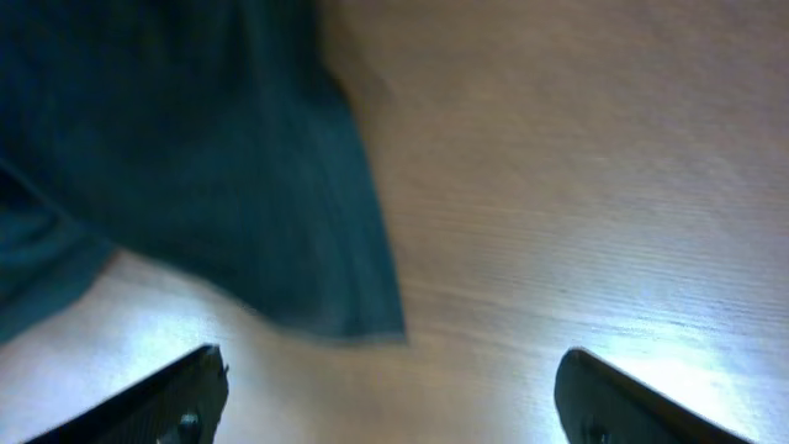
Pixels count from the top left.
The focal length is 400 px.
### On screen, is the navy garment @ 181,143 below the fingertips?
no

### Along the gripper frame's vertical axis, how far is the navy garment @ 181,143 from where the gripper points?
up 2.1 cm

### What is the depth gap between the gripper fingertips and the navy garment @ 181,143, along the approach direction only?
13.5 cm

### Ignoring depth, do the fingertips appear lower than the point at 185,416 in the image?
no

